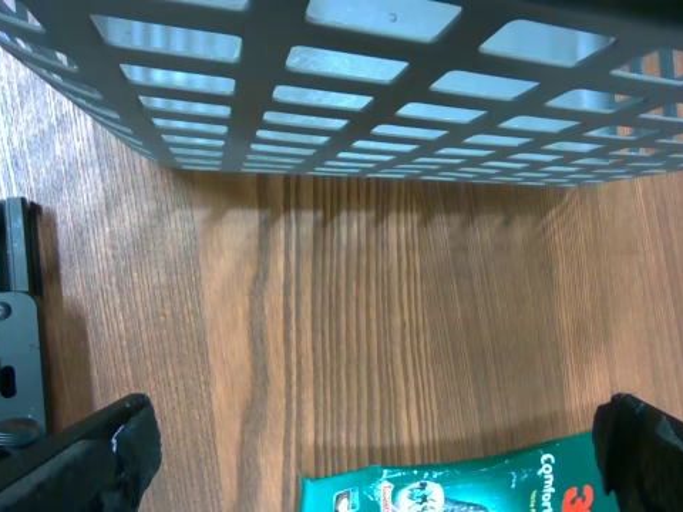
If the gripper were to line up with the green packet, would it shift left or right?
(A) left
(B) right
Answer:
(B) right
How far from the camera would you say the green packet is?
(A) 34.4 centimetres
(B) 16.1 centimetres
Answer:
(A) 34.4 centimetres
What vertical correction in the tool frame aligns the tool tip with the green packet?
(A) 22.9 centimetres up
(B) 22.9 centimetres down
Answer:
(B) 22.9 centimetres down
